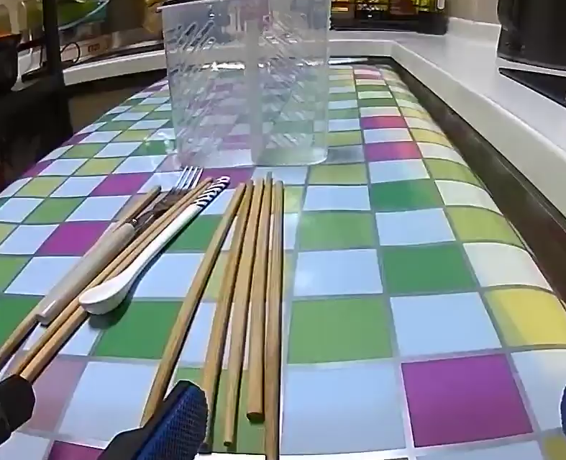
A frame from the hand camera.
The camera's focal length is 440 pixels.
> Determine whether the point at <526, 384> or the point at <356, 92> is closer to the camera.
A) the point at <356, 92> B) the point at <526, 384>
B
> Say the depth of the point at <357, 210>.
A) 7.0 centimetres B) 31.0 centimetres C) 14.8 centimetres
B
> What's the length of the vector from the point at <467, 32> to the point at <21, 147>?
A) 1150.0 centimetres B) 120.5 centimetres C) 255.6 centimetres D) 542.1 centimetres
B
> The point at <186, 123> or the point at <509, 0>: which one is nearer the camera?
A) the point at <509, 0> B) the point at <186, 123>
B
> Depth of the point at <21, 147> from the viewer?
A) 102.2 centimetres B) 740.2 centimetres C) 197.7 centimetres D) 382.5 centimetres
A
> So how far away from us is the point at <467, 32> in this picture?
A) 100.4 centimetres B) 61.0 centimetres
A
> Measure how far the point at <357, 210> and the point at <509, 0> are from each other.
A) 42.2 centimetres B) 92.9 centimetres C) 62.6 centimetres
C
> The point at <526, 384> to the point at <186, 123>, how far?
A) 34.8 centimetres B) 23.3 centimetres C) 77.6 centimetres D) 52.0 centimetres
A
